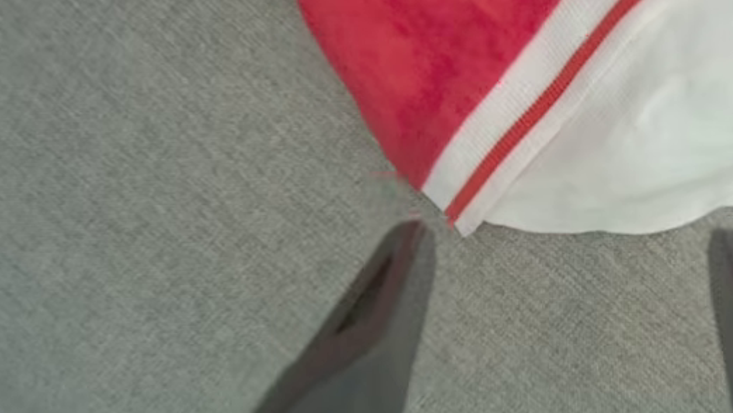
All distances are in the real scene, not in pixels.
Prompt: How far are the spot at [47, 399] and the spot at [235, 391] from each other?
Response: They're about 56 millimeters apart.

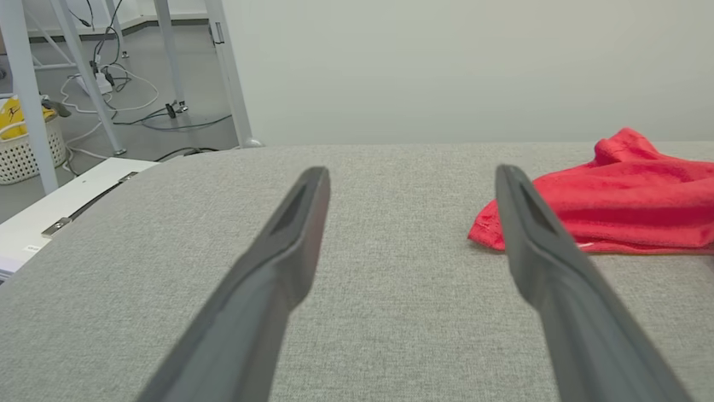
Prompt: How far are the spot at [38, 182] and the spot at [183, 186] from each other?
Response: They're about 1088 millimeters apart.

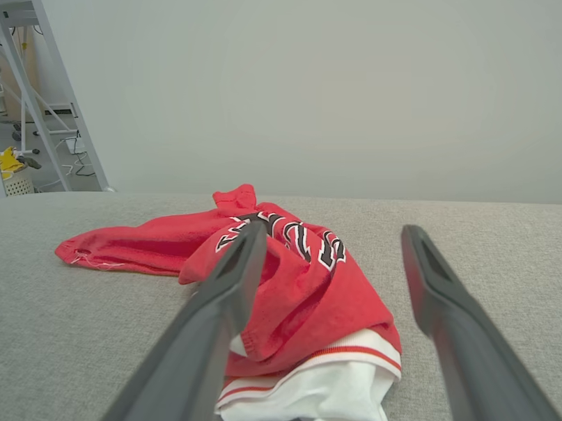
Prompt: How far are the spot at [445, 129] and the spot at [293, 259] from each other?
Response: They're about 511 millimeters apart.

